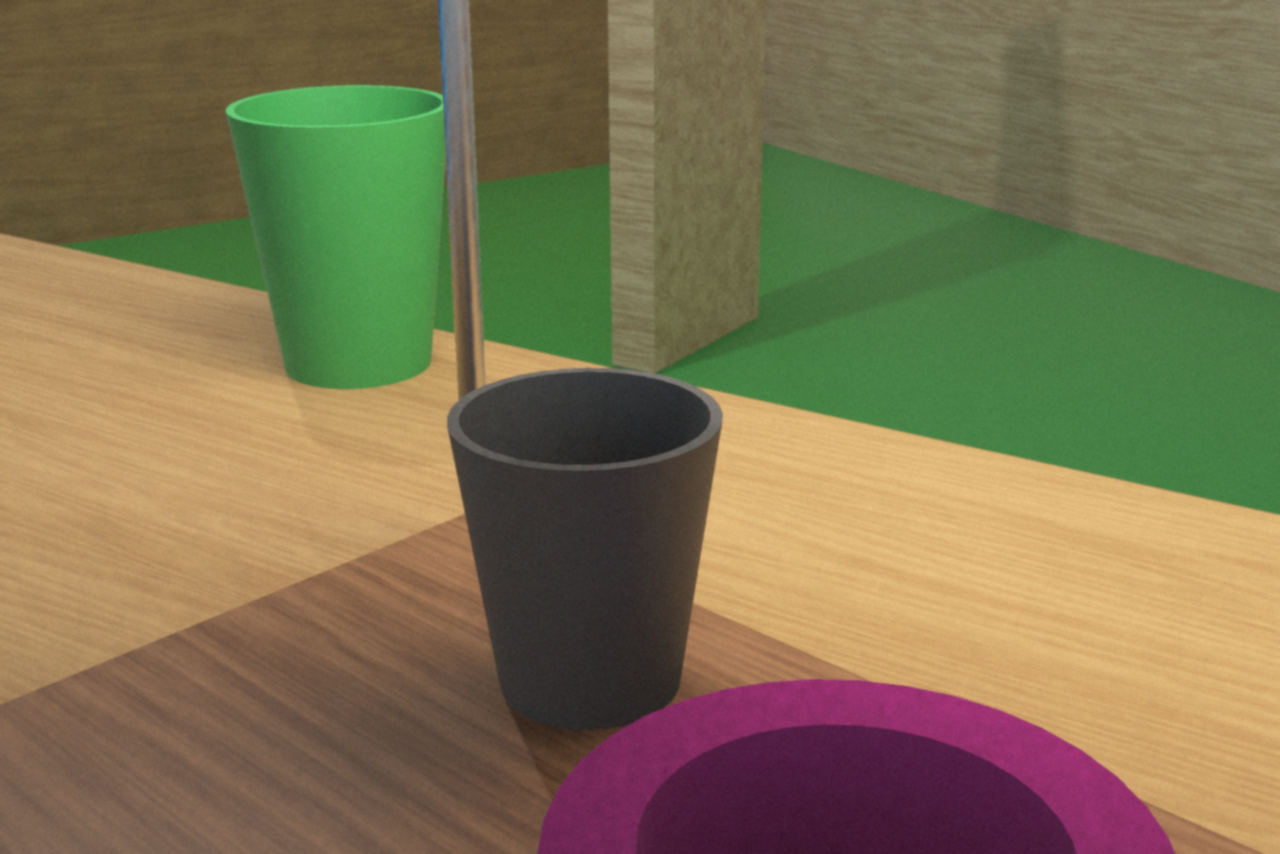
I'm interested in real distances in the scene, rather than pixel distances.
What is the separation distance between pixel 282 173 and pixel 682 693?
0.995 ft

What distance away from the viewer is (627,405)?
0.417 metres

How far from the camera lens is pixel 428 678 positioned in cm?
41.8

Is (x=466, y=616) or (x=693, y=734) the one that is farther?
(x=466, y=616)

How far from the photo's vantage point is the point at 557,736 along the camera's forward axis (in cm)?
39.2

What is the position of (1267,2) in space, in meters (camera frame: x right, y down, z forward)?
(1.141, -0.772, 2.879)

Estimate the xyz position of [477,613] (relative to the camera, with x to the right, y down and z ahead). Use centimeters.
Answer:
(-4.6, 5.3, 45.0)

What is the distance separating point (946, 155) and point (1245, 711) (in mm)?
3357

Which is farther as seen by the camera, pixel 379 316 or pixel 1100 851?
pixel 379 316

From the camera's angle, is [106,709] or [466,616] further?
[466,616]

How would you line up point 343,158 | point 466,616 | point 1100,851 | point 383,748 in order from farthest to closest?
point 343,158 → point 466,616 → point 383,748 → point 1100,851

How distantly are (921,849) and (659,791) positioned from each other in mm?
60

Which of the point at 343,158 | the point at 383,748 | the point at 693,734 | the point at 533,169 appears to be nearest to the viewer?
the point at 693,734

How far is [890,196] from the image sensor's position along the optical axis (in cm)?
368.4

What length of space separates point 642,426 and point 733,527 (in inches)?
4.93

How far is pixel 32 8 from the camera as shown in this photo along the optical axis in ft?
10.359

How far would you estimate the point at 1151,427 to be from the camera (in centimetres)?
236.4

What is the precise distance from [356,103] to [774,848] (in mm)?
454

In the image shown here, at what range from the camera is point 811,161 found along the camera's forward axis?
158.55 inches

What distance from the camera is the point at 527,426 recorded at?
415mm

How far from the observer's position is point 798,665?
0.423 m

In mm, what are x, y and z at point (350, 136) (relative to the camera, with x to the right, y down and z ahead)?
(-111, -111, 605)

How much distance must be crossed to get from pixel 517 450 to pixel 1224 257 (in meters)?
2.923
